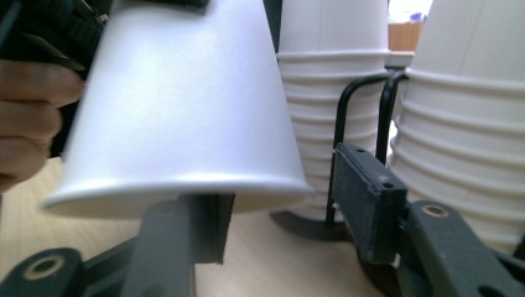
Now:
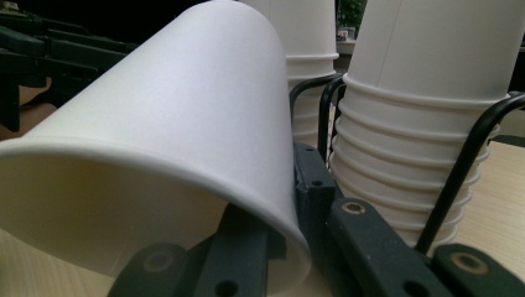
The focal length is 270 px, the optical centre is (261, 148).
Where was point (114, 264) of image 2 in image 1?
hidden
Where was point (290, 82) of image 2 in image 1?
[341, 80]
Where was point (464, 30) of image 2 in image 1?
out of view
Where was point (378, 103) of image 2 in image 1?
[458, 95]
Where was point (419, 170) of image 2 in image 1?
[513, 171]
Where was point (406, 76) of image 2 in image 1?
[499, 61]
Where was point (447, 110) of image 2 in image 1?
out of view
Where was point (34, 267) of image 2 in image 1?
hidden
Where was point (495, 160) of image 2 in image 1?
out of view
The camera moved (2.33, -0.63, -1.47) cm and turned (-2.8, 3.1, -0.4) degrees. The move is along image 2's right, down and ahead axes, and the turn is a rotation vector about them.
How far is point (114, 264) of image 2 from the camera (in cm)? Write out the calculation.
In image 1: hidden, so can't triangulate
Depth ≈ 10.2 cm
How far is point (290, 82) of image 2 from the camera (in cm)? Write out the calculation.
In image 1: (341, 80)
Lens distortion: small
Corrected for the turn = (341, 80) rotated by (2.8, -3.1, 0.4) degrees = (327, 67)
Parallax in x = 327 - 290 = 37 px
Pixels from centre = 327 - 261 = 66 px
Depth = (focal length * move right - pixels from centre * move ahead) / parallax = (270 * 2.33 - 66 * (-1.47)) / 37 = (629.1 - (-97.02)) / 37 = 726.12 / 37 = 19.6 cm
